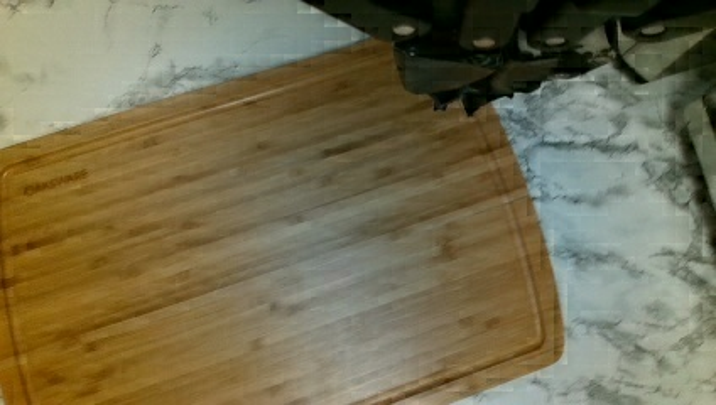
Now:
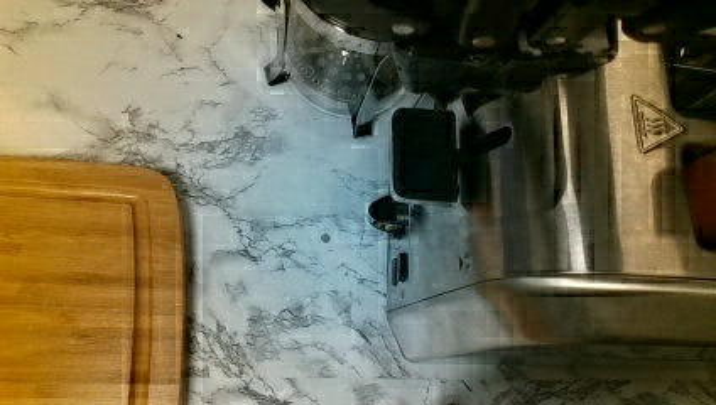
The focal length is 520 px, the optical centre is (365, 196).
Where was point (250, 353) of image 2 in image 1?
[535, 121]
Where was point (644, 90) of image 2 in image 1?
out of view
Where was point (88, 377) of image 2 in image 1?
[456, 159]
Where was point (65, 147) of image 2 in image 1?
[357, 38]
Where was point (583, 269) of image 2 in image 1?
out of view
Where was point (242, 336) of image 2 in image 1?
[524, 113]
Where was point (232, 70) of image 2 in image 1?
out of view
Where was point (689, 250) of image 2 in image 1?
out of view
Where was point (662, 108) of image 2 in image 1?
out of view
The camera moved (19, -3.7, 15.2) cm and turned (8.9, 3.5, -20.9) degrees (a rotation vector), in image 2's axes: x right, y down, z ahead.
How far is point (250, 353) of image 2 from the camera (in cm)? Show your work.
In image 1: (535, 121)
Lens distortion: small
Without the rotation = (535, 121) rotated by (-8.9, -3.5, 20.9) degrees = (502, 260)
Disparity in x = 502 - 250 = 252 px
Pixels from centre = 502 - 365 = 137 px
Depth = (focal length * move right - pixels from centre * move ahead) / disparity = (520 * 19 - 137 * 15.2) / 252 = (9880 - 2082.4) / 252 = 7797.6 / 252 = 30.9 cm
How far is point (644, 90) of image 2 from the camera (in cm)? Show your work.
In image 1: out of view, so can't triangulate
Depth by eye: about 18.7 cm
